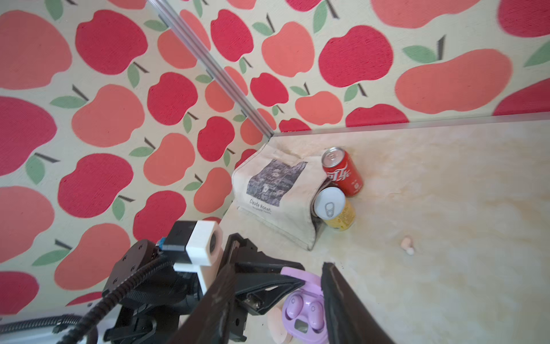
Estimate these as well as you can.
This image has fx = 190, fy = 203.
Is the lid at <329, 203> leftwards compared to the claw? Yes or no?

No

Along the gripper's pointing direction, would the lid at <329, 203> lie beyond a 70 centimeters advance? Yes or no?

No

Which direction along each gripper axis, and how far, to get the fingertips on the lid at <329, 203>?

11.7 centimeters to the right, 17.7 centimeters down and 29.1 centimeters forward

